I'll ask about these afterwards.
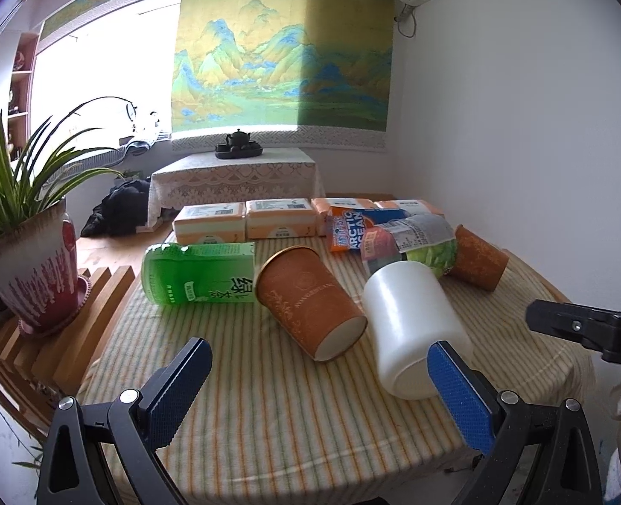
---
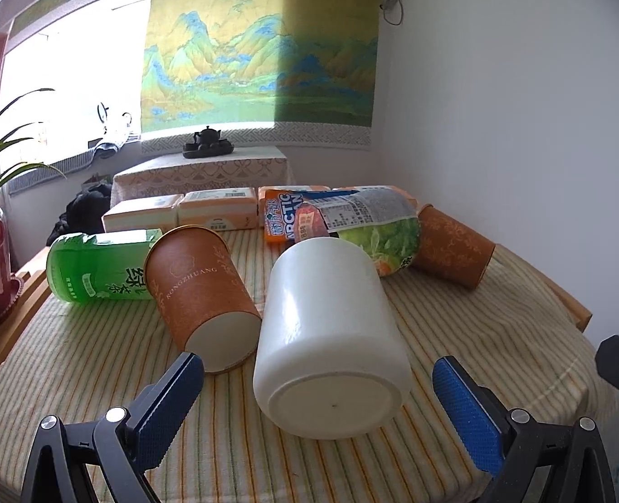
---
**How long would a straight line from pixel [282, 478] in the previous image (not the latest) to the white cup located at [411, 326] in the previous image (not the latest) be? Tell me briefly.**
Straight line: 13 cm.

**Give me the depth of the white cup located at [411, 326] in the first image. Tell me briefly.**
Depth: 16 cm.

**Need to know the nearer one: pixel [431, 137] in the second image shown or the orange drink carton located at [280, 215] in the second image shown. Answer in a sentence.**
The orange drink carton located at [280, 215] in the second image shown is in front.

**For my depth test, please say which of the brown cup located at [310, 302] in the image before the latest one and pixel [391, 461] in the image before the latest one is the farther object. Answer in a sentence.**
The brown cup located at [310, 302] in the image before the latest one is further away.

